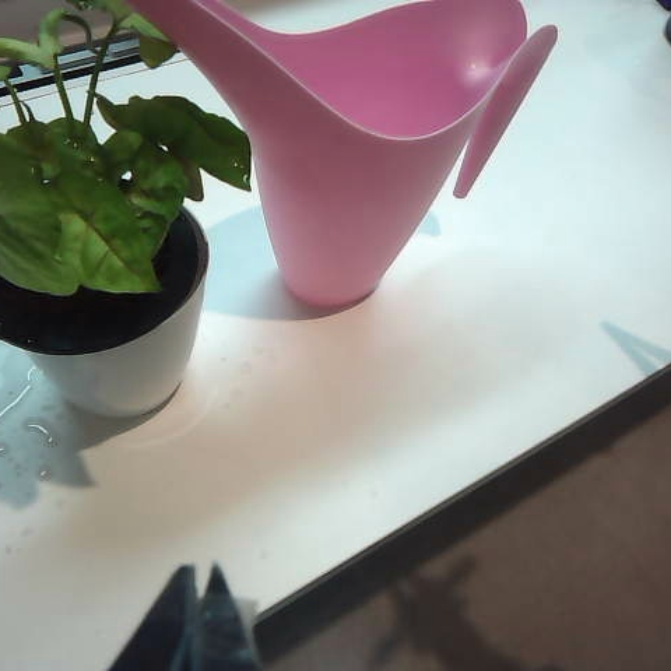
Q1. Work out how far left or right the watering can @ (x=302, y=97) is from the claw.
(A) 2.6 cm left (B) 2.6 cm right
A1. B

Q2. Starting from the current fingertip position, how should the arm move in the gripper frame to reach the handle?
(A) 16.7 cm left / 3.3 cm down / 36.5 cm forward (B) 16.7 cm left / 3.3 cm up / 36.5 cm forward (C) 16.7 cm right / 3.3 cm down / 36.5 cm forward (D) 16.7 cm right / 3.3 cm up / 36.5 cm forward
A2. D

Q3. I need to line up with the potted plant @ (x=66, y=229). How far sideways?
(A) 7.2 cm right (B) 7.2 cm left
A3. B

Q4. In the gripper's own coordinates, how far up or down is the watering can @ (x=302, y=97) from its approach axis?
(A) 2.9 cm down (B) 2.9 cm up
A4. B

